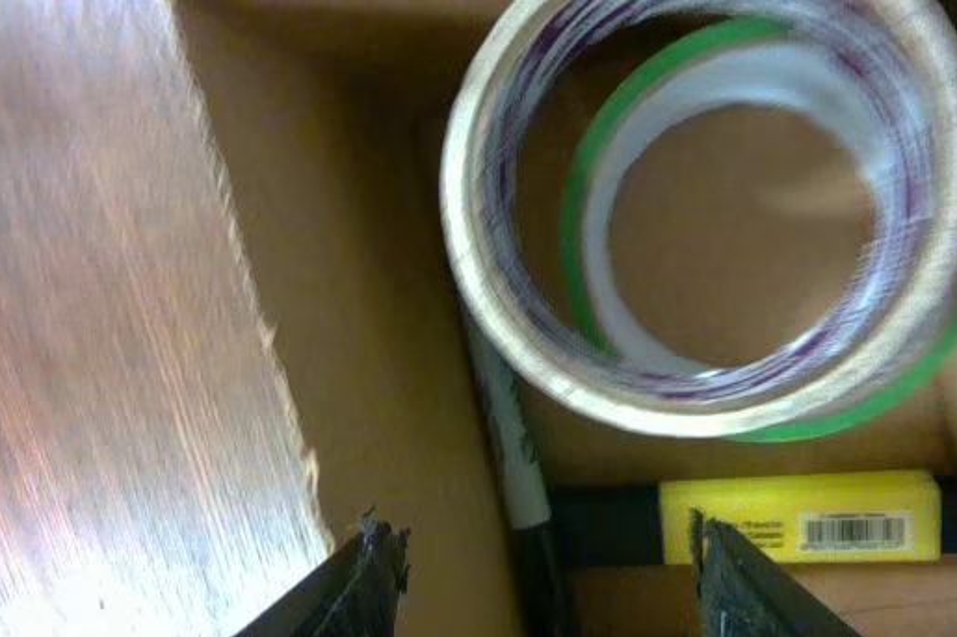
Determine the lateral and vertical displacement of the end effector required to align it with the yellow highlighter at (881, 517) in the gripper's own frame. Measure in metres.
0.091 m to the right, 0.044 m down
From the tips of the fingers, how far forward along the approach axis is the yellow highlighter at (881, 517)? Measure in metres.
0.059 m
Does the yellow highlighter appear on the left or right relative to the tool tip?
right
